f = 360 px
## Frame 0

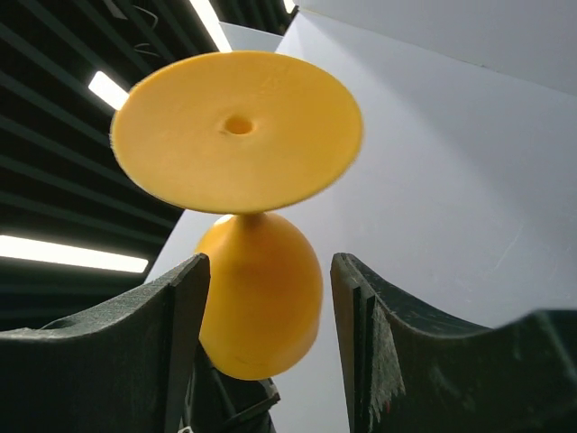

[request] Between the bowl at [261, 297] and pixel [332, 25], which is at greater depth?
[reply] Pixel [332, 25].
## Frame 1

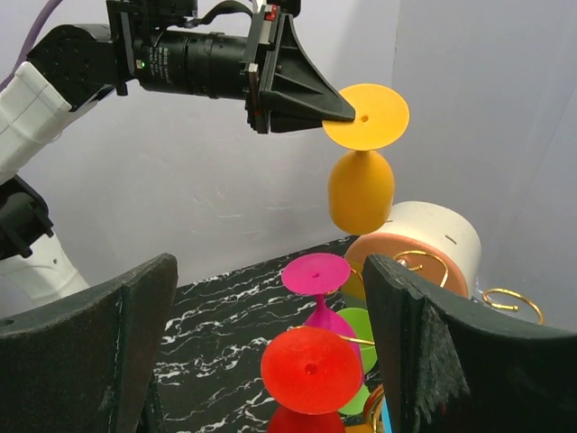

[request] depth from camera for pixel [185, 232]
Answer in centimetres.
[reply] 86.0 cm.
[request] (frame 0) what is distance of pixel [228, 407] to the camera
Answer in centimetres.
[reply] 23.8 cm.
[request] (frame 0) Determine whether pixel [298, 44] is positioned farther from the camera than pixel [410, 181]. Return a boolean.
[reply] True
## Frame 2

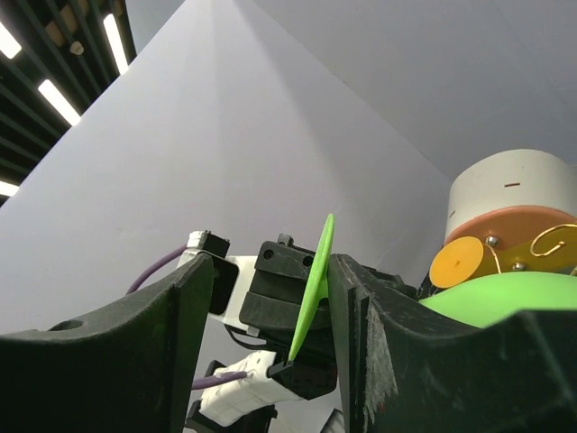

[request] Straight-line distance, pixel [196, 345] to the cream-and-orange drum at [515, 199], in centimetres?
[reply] 59.0 cm.
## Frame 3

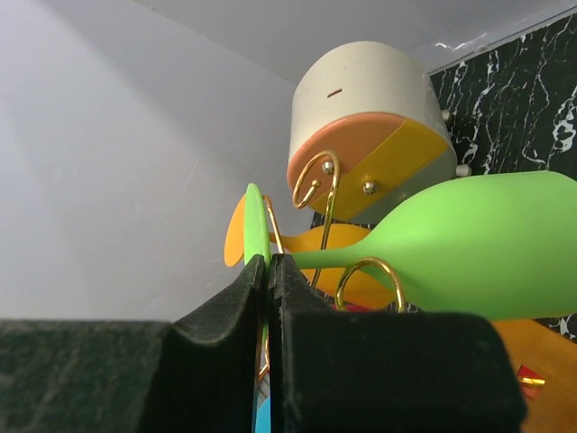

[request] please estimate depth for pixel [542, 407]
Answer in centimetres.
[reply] 35.1 cm.
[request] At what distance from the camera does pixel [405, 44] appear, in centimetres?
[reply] 67.0 cm.
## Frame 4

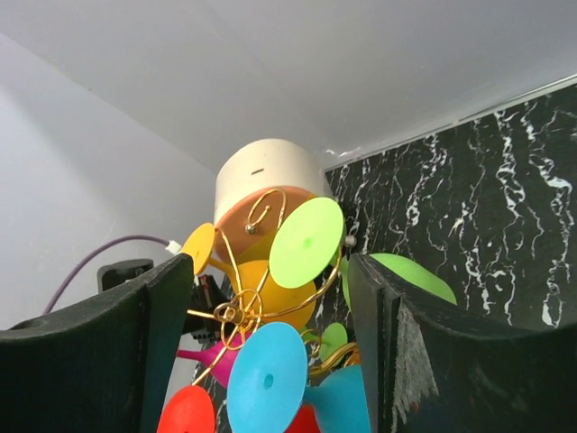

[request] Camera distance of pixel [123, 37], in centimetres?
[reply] 70.9 cm.
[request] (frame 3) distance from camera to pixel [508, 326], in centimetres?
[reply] 40.2 cm.
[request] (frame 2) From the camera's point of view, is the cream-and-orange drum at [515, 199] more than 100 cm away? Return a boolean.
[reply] False
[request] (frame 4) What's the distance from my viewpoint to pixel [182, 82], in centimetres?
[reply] 78.4 cm.
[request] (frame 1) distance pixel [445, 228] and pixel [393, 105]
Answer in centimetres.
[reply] 38.5 cm.
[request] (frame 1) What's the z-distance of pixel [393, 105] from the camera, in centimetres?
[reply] 30.9 cm.
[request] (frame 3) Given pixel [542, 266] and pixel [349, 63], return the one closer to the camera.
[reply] Pixel [542, 266].
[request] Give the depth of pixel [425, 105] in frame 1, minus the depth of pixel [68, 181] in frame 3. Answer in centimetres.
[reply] 14.6 cm.
